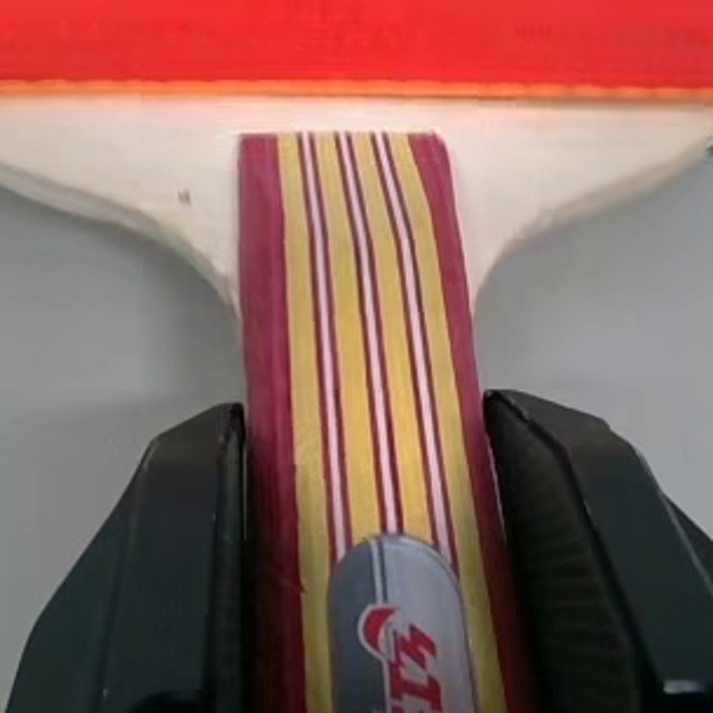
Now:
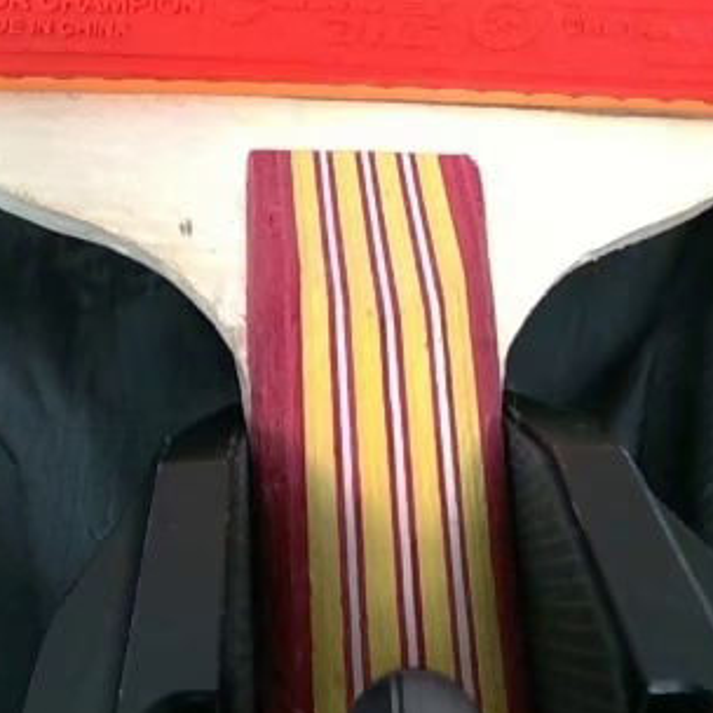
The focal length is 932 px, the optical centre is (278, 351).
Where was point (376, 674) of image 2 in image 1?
moved
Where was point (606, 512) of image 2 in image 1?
on the gripper
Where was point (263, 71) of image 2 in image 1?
moved
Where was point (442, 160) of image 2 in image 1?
moved
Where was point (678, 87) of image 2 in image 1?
moved
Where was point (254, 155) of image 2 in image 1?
moved
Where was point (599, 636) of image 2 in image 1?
on the gripper
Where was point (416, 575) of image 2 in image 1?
moved
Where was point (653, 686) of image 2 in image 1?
on the gripper
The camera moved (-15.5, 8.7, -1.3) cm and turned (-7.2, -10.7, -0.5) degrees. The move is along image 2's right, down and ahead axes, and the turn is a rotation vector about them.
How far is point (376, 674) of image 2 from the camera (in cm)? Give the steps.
In image 1: it moved, so can't triangulate
Depth by eye ≈ 7.5 cm
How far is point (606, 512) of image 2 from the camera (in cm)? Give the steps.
In image 1: it moves with the camera, so can't triangulate
Depth by eye ≈ 7.0 cm
